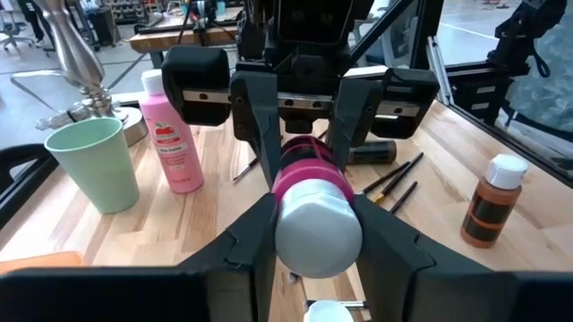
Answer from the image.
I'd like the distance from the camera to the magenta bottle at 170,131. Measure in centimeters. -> 35.2 centimeters
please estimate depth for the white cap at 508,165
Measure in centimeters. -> 25.4 centimeters
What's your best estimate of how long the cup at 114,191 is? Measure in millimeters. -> 121 millimeters
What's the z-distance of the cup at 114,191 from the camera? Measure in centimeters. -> 36.5 centimeters
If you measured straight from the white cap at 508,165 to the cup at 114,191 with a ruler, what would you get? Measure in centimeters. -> 43.1 centimeters
